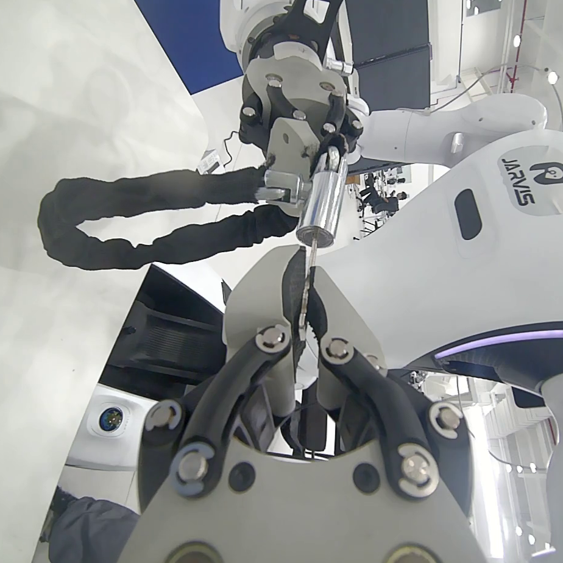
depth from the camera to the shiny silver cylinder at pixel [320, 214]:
13.0 cm
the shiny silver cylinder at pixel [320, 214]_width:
1.5 cm
